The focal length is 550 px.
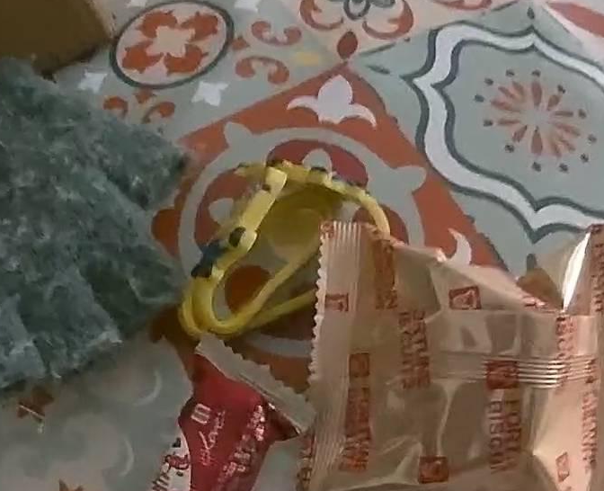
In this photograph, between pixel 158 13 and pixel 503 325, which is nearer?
pixel 503 325

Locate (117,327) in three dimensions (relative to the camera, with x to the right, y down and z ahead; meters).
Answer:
(-0.046, 0.020, 0.132)

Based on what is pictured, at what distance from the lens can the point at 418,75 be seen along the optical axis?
186mm

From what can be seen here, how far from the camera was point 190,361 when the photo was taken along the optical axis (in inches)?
5.79

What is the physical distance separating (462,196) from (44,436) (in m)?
0.143

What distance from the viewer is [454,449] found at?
108 millimetres

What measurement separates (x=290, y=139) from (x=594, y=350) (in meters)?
0.109

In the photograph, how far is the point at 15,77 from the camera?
0.173 m

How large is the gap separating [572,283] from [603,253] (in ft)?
0.061

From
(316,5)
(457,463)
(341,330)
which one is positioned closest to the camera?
(457,463)

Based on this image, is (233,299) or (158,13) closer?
(233,299)

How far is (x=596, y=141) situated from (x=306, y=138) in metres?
0.100

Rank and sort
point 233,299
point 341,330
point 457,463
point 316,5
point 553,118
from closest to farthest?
1. point 457,463
2. point 341,330
3. point 233,299
4. point 553,118
5. point 316,5

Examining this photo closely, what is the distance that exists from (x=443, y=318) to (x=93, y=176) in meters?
0.099

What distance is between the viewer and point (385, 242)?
0.132 meters

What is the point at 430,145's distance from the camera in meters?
0.172

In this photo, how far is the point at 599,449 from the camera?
11.9 centimetres

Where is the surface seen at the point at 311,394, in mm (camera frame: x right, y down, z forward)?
(3, 35, 130)

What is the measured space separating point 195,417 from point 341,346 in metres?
0.039

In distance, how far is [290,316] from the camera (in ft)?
0.494

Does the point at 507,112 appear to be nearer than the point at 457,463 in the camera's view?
No

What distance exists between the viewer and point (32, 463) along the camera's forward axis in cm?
13.7

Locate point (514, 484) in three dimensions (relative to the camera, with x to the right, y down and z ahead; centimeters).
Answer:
(4.9, 4.8, 10.7)
